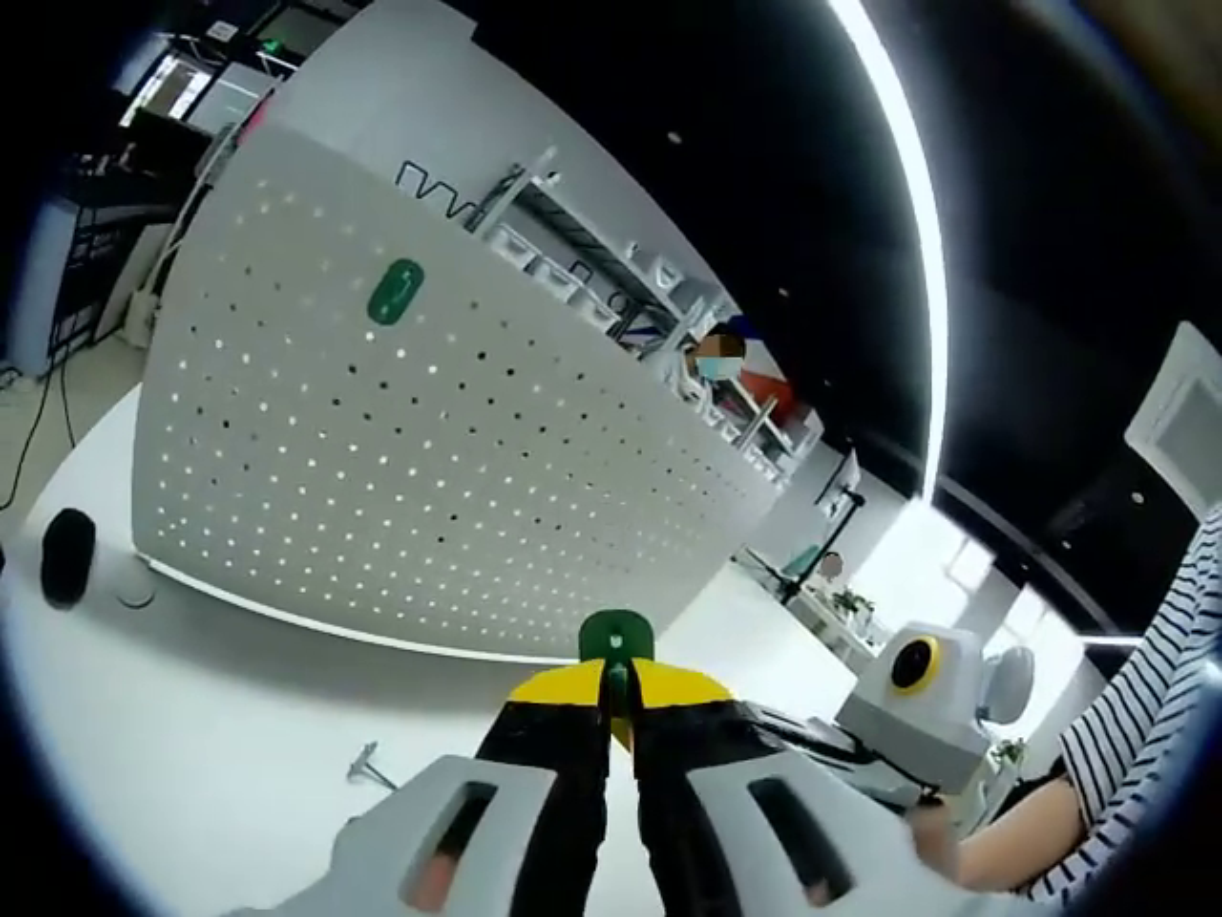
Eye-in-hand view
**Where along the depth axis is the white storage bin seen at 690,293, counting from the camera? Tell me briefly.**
Depth: 2.74 m.

